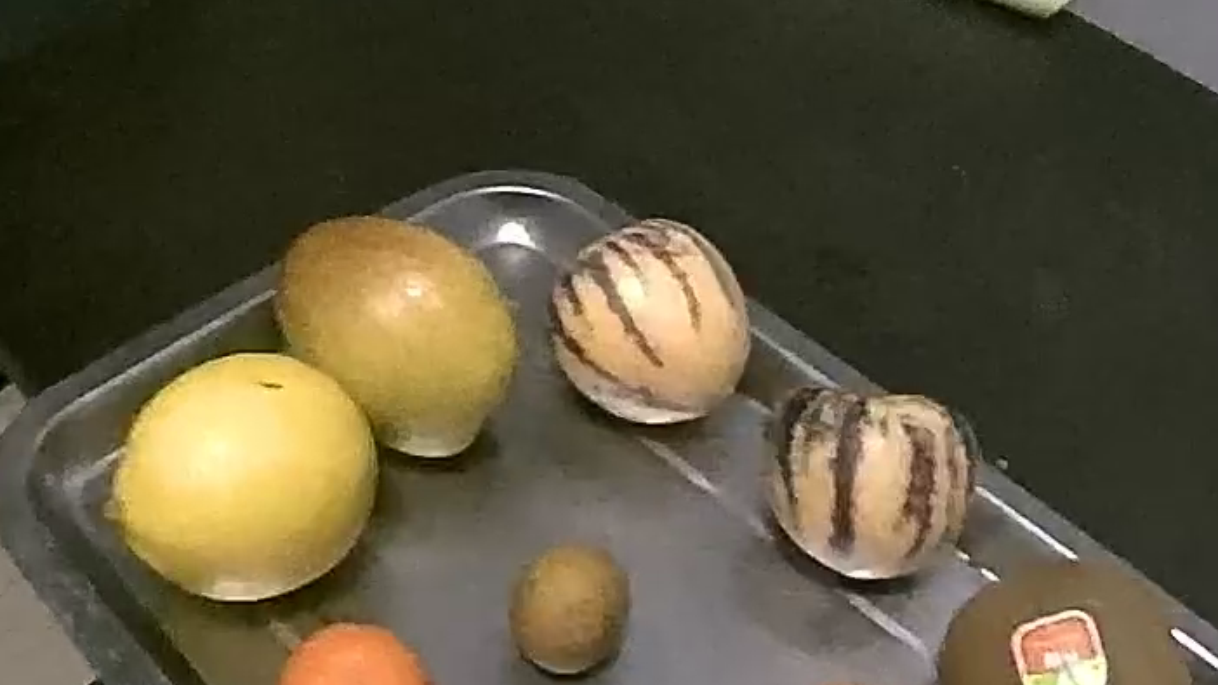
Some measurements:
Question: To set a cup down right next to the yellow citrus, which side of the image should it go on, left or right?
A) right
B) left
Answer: B

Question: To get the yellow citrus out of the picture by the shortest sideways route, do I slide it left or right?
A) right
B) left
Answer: B

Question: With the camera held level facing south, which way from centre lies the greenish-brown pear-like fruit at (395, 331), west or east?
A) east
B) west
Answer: A

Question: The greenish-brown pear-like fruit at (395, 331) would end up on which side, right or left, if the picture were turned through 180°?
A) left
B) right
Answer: B

